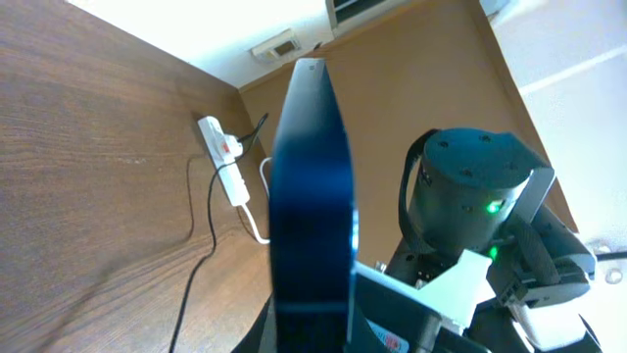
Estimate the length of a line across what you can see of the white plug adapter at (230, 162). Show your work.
Physical size: about 20.2 cm
Edges: (213, 117), (246, 202)
Size in pixels = sqrt((246 - 213)^2 + (202 - 117)^2) = 91 px
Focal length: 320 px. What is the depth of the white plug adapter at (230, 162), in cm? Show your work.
Distance from the camera = focal length * physical size / size in pixels = 320 * 20.2 / 91 = 71.0 cm
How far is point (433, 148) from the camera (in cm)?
18.5
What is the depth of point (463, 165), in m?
0.174
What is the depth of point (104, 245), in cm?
35.0
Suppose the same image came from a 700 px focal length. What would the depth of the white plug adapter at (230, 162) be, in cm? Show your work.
Distance from the camera = focal length * physical size / size in pixels = 700 * 20.2 / 91 = 155.4 cm
